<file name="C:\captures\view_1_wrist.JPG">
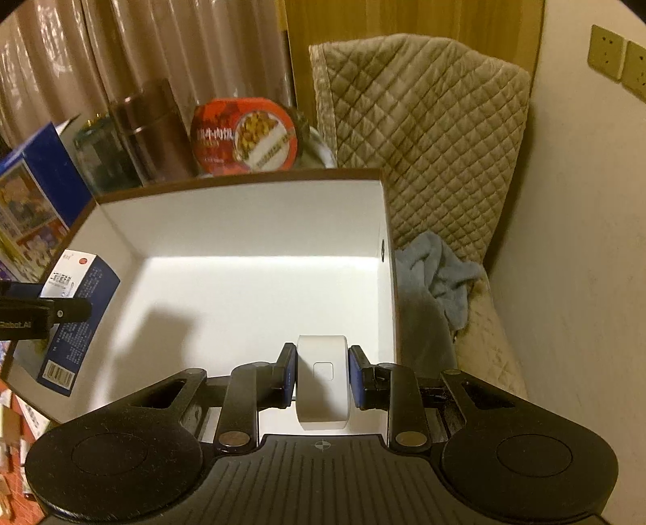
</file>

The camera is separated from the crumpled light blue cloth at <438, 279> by 58 centimeters.
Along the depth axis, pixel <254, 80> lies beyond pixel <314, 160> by 66 centimeters.
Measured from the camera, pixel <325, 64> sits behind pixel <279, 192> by 11 centimeters.
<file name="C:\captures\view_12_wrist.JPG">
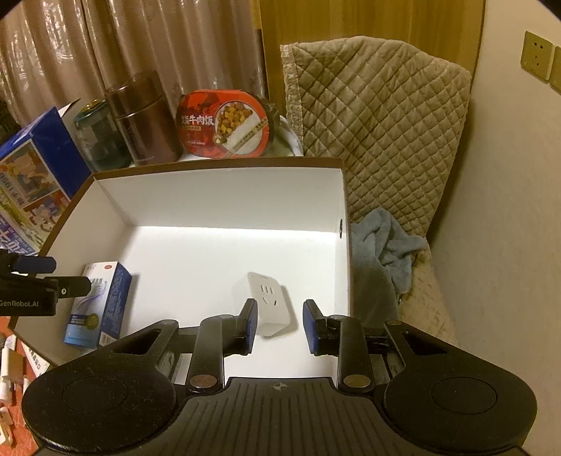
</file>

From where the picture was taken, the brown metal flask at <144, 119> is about 39 centimeters away.
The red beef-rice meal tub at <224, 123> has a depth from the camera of 41 centimeters.
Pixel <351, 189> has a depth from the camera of 59 centimeters.
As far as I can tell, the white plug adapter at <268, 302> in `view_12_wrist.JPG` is 25 centimeters from the camera.
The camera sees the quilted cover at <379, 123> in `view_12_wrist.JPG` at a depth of 47 centimeters.
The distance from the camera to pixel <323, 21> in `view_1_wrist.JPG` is 36 centimeters.
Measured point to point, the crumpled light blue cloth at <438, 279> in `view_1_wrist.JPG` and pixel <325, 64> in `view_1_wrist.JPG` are 45 centimeters apart.
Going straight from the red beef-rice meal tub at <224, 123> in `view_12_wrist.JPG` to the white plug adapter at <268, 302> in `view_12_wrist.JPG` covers 32 centimeters.
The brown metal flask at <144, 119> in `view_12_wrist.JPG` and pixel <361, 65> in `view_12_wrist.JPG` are 41 centimeters apart.
